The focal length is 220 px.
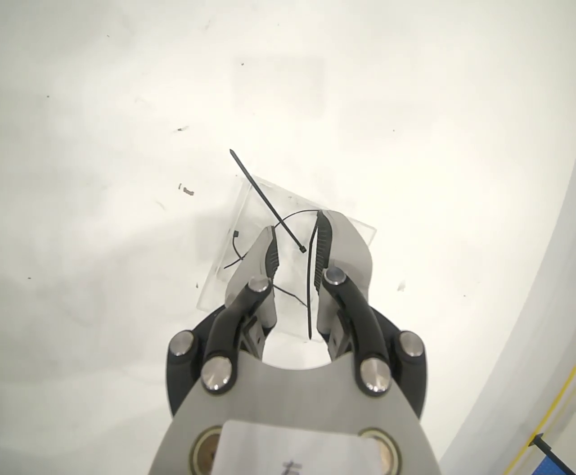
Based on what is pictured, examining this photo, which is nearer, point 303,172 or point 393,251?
point 303,172

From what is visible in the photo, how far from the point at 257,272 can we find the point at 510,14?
1.007 feet

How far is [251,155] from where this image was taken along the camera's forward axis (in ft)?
0.507

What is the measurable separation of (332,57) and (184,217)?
15.8cm

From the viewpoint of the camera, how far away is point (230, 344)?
0.207 ft

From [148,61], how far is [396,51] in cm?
17.9

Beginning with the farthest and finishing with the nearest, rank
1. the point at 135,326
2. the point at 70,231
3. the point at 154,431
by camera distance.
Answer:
1. the point at 154,431
2. the point at 135,326
3. the point at 70,231

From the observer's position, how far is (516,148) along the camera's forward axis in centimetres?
18.8

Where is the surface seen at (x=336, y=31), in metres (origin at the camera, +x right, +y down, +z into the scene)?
(0.030, -0.139, 0.149)

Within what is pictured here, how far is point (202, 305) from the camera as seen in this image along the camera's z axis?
0.554ft

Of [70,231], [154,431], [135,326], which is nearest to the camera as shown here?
[70,231]

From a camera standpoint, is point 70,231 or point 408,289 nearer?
point 70,231

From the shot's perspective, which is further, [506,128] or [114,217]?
[506,128]

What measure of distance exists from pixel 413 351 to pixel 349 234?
55 mm

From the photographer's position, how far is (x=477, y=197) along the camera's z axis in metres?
0.191

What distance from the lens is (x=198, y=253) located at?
0.161 meters

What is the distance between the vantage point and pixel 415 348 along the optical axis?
0.065 metres

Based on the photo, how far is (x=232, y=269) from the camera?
16.8 centimetres

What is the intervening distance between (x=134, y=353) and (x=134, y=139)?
0.563 ft

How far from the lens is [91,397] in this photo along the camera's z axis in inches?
6.57

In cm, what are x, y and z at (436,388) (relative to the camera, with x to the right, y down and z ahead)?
(15.8, 18.5, 22.6)

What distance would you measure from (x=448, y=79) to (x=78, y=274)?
0.331 meters

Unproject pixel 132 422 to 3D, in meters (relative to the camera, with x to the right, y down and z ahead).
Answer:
(-0.156, 0.189, 0.178)
